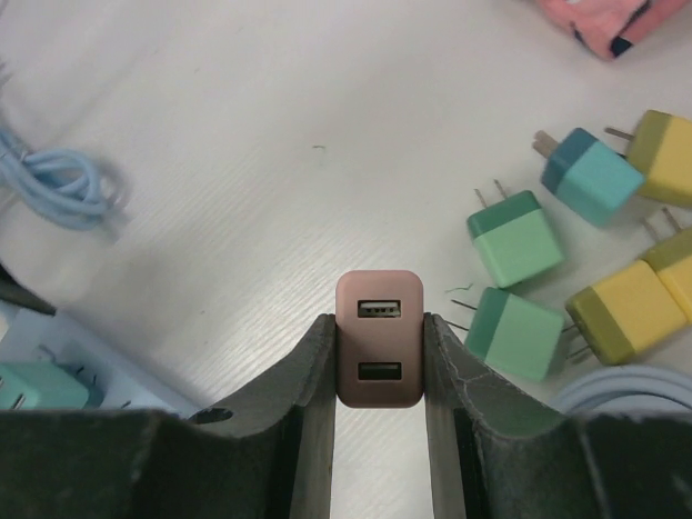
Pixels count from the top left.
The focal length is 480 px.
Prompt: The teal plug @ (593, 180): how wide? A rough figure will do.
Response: I'd say 0.04 m.

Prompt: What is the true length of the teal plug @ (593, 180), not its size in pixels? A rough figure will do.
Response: Approximately 0.06 m.

